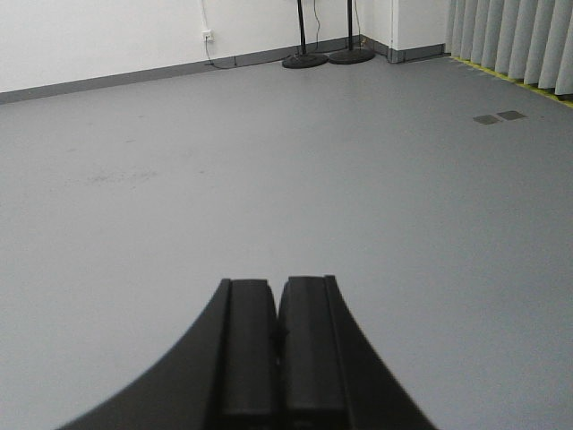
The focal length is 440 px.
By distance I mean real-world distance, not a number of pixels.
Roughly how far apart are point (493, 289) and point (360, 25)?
3.280 metres

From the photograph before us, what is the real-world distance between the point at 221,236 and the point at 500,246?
3.254 feet

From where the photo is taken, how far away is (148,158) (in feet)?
8.177

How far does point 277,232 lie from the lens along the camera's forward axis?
171.0 centimetres

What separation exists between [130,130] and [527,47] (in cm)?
249.3

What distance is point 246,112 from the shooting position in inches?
115.93

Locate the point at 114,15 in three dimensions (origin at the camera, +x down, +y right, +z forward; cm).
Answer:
(-149.1, -136.1, 370.3)

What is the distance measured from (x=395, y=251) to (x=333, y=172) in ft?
2.100

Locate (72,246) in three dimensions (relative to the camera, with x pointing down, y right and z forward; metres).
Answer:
(0.209, -0.834, 1.802)

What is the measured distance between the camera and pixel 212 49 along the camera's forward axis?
12.966 feet

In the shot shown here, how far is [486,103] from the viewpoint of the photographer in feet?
8.439

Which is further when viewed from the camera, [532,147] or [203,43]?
[203,43]

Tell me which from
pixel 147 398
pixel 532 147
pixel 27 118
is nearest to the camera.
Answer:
pixel 147 398

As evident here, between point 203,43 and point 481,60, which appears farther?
point 203,43

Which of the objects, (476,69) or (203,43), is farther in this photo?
(203,43)

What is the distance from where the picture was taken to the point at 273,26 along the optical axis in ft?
12.907

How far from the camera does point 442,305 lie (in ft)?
4.245

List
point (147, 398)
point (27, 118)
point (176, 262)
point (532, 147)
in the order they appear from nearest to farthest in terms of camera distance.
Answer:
point (147, 398) → point (176, 262) → point (532, 147) → point (27, 118)

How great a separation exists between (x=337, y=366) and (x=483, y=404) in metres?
1.123

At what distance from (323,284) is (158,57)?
4.104 metres

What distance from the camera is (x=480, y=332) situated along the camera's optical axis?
1198mm

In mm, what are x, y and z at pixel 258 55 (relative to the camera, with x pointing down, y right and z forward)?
(-1264, -180, 4026)

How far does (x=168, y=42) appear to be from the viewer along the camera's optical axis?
386.6 centimetres
